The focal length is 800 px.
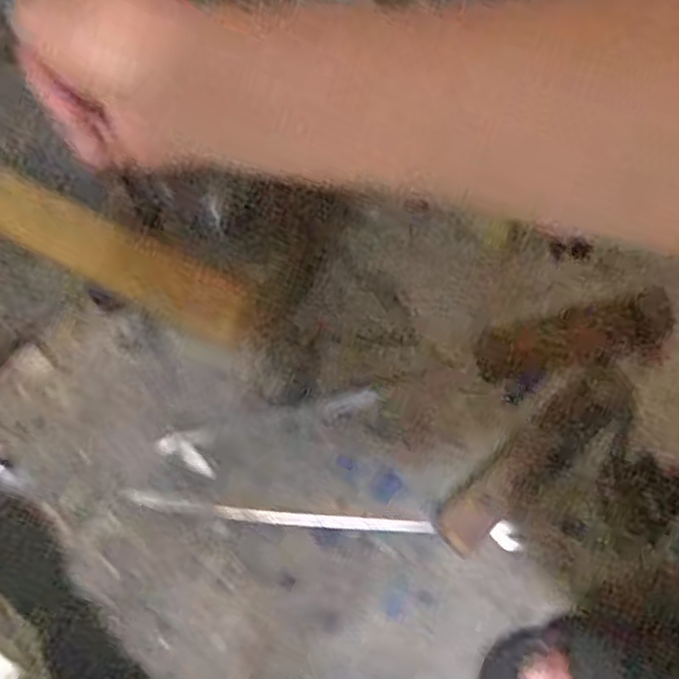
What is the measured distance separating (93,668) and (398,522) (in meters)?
0.226

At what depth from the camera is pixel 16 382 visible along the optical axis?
0.586 meters

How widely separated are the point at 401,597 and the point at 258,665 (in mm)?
107

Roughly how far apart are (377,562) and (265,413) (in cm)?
13.2

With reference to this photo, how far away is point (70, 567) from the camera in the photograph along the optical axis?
541mm

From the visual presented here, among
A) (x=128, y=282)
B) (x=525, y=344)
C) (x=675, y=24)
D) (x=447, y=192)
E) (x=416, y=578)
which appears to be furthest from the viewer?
(x=525, y=344)

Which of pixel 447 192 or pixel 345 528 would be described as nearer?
pixel 447 192

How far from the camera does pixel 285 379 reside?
22.55 inches

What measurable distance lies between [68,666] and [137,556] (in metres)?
0.082

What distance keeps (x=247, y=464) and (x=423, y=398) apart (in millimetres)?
135

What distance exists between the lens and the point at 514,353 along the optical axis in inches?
22.89

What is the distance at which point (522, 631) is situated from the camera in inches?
19.91

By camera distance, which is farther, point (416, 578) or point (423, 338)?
point (423, 338)

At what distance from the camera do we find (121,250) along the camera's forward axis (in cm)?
38.2

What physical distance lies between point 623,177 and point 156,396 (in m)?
0.403

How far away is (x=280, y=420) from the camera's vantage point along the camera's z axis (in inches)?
22.24

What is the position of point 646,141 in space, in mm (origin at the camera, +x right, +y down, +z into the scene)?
(93, -59, 246)

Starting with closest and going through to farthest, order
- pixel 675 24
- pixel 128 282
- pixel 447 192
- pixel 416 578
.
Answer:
pixel 675 24, pixel 447 192, pixel 128 282, pixel 416 578

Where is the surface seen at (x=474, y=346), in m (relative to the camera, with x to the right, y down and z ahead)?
(0.099, 0.006, 0.584)

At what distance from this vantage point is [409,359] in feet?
1.913

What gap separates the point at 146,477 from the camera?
1.836ft

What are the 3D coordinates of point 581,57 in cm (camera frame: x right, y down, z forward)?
(7.2, -8.3, 24.6)
